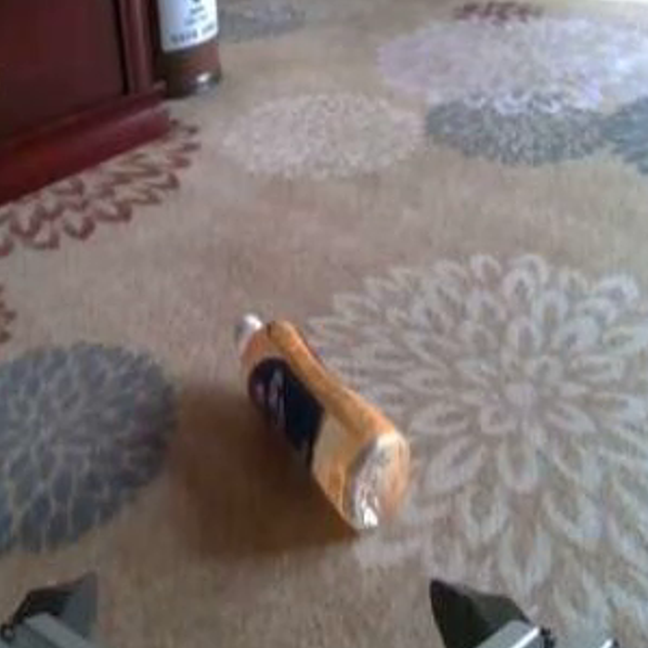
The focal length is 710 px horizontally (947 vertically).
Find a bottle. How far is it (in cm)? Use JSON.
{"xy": [319, 421], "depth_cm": 53.4}
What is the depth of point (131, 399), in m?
0.673
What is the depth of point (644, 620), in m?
0.456
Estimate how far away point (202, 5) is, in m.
1.291
